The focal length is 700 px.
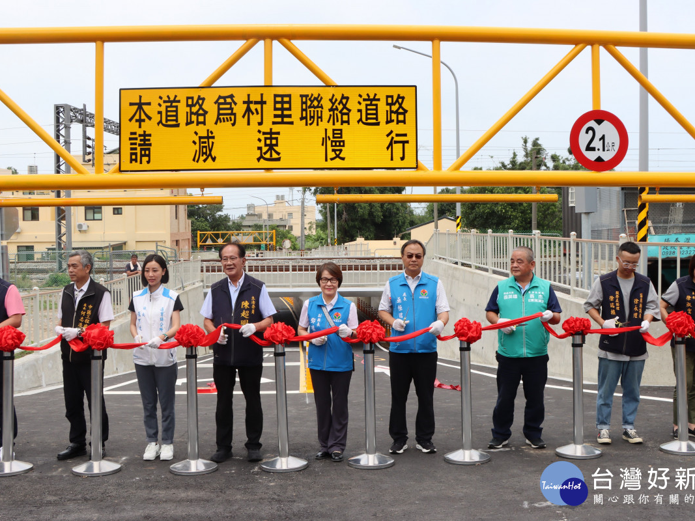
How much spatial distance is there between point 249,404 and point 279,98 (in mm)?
2712

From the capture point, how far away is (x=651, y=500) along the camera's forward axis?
515cm

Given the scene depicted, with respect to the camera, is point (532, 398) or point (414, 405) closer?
point (532, 398)

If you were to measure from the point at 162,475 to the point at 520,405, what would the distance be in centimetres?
467

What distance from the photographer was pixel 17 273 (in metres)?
23.3

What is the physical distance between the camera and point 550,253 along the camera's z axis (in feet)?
39.9

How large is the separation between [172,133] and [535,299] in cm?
356

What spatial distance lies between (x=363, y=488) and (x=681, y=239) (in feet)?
48.6

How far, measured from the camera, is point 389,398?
961 centimetres

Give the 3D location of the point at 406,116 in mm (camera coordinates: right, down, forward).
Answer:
(503, -1224, 5982)

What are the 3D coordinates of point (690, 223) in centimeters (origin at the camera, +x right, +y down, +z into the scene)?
(1187, -127, 2440)

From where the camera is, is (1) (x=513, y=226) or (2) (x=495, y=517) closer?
(2) (x=495, y=517)

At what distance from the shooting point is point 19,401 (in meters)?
9.79

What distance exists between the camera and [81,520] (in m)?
4.91

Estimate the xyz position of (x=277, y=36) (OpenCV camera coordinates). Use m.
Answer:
(-0.58, -1.85, 5.84)

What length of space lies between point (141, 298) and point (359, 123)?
2.53 m

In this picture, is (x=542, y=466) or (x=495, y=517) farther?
(x=542, y=466)

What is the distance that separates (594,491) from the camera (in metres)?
5.35

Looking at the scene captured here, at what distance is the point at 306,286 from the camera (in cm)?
2831

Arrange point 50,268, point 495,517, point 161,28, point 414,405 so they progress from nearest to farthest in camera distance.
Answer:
point 495,517, point 161,28, point 414,405, point 50,268

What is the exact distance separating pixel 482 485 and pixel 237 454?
2313mm

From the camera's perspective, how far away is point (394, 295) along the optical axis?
6.48m

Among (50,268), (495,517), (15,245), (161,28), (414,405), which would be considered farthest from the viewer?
(15,245)
